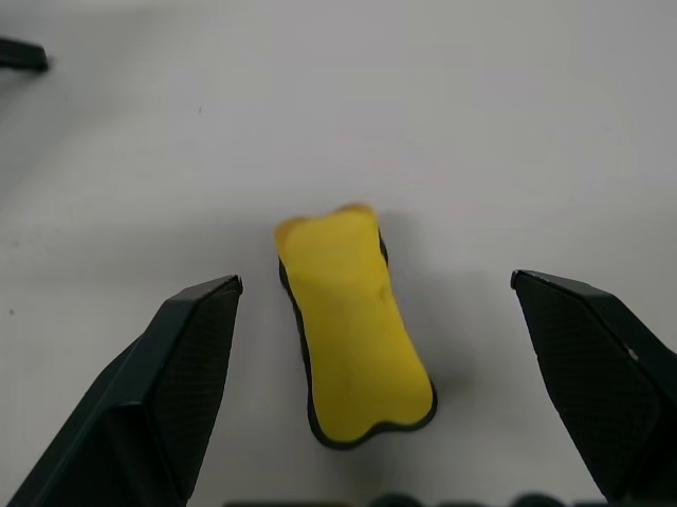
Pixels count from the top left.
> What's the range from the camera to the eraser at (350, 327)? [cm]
approximately 11.4 cm
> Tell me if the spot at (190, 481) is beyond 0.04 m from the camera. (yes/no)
yes
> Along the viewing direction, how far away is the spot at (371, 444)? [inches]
approximately 4.5 in
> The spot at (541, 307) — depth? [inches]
approximately 3.6 in
